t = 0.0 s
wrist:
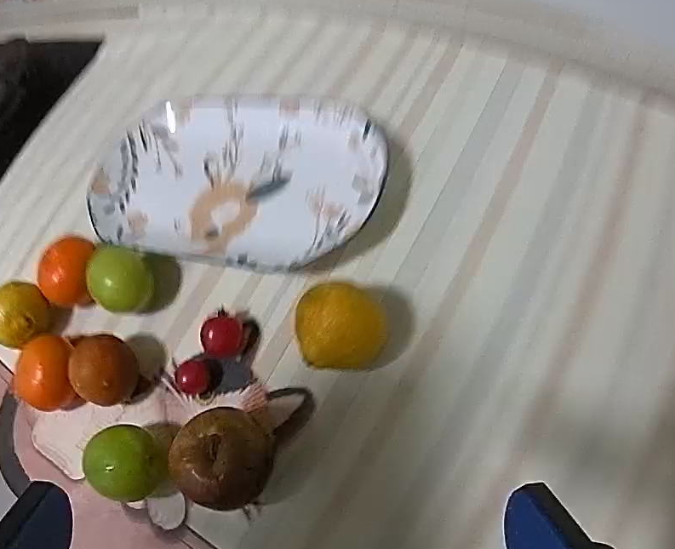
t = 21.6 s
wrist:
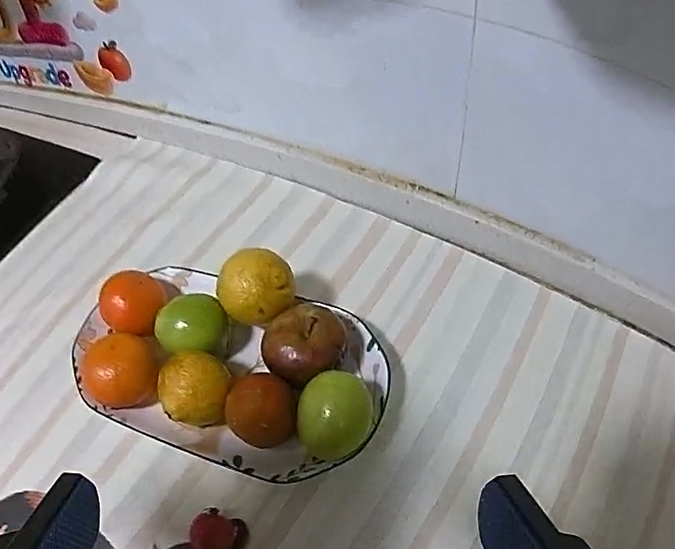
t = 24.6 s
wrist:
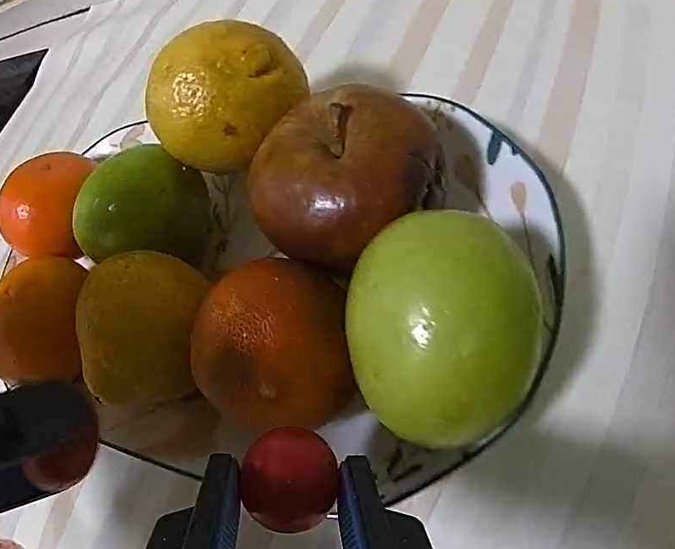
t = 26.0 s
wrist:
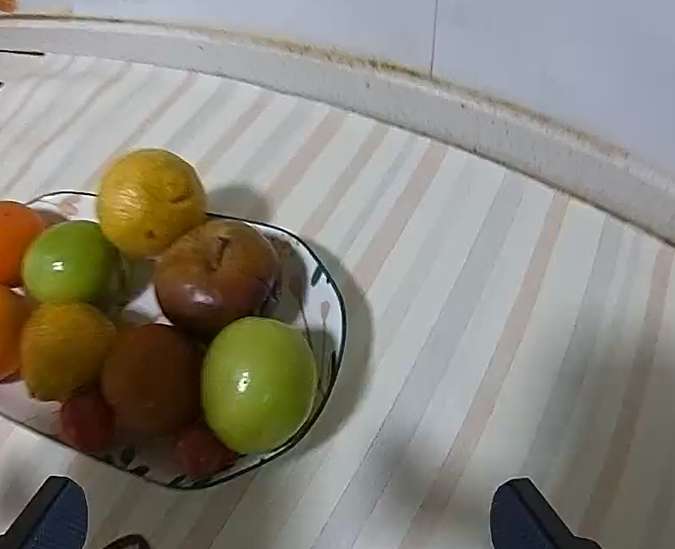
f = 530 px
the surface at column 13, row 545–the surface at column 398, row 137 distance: 35cm.
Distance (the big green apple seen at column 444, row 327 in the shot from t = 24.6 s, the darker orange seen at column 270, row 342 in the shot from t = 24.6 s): 5cm.
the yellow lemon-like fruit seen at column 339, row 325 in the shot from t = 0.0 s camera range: 32cm.
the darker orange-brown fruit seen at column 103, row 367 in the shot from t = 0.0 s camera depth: 35cm.
